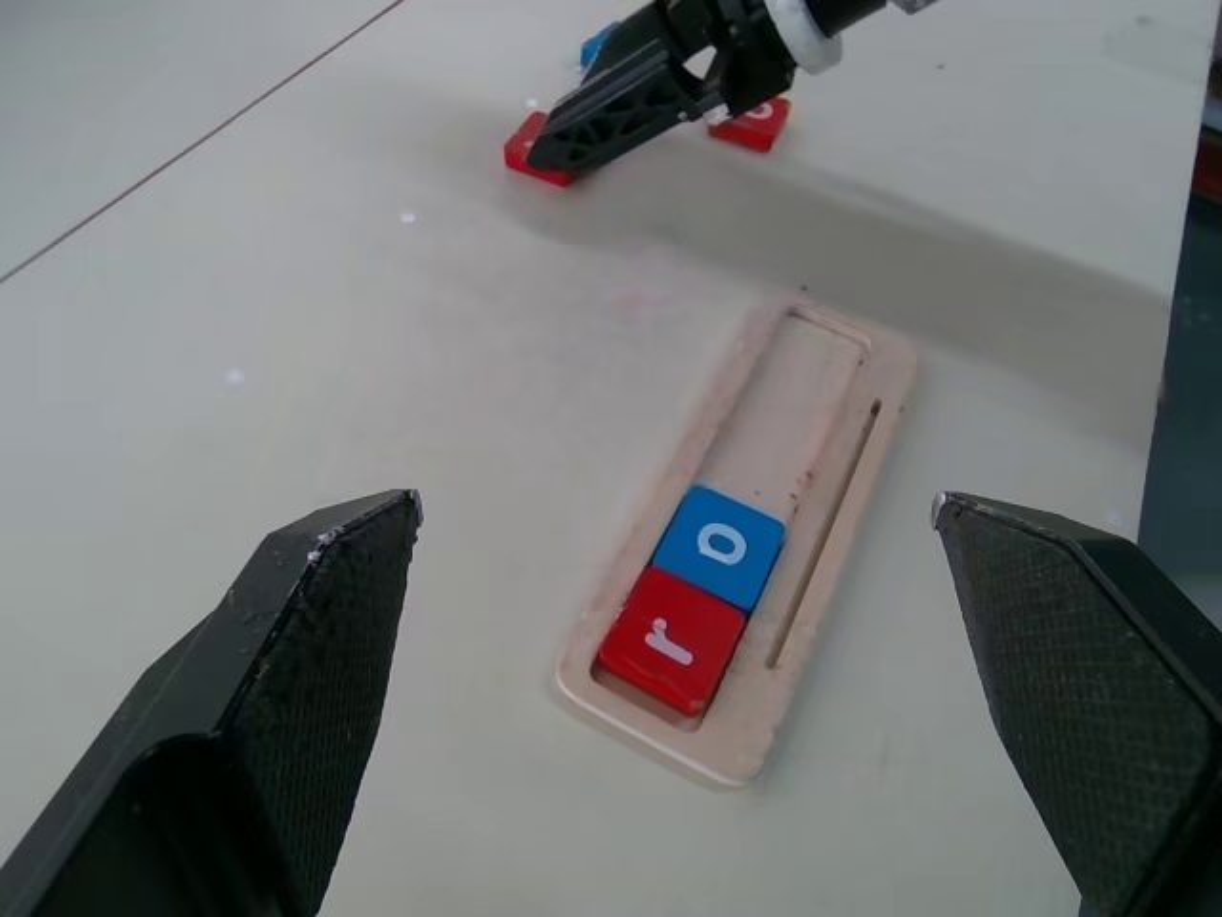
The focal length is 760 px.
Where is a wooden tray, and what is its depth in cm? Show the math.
Position in the image: (835, 459)
Edge pixels: (655, 489), (838, 573)
Apparent size = √((838 - 655)² + (573 - 489)²) = 201 px
Physical size ≈ 6.0 cm
Distance = focal length × physical size / apparent size = 760 × 6.0 / 201 = 22.7 cm
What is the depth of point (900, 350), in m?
0.274
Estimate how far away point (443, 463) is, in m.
0.237
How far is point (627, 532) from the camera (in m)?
0.229
